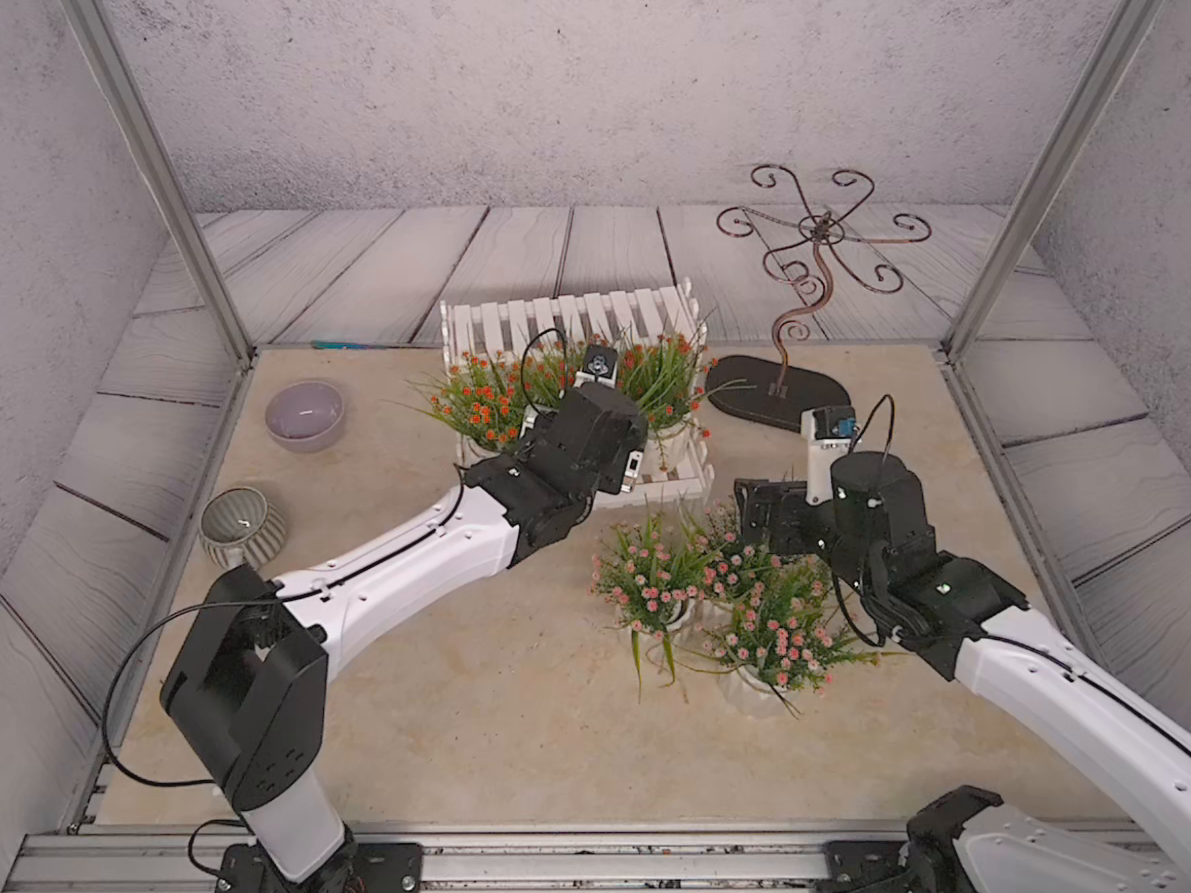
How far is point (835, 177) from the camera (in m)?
0.97
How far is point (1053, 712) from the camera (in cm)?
49.1
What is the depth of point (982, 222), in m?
1.09
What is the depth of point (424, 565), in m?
0.53
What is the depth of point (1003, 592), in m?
0.56
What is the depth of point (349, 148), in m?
1.01
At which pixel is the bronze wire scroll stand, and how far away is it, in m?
(823, 232), 0.923 m
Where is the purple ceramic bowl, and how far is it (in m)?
(301, 415), 1.103 m
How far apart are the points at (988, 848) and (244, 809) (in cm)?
56.7
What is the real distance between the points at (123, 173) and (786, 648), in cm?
96.8
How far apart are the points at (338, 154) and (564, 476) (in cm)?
62.4
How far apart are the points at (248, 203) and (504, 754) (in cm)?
80.5
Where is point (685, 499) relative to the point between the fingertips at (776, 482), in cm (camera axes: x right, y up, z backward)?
-9.4, -2.2, -2.6
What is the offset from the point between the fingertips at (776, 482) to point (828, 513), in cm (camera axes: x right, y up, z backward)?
1.2, -1.5, 12.5
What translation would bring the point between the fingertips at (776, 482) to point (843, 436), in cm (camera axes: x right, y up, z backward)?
2.5, 5.6, 12.6
